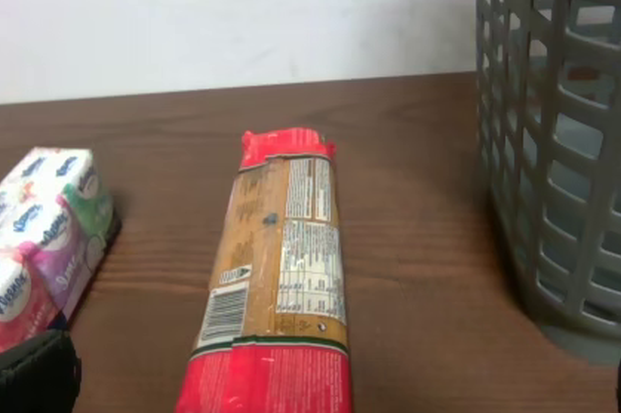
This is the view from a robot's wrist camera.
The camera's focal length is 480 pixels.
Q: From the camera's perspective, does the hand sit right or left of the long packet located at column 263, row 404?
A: right
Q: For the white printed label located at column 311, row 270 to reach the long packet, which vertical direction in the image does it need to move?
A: down
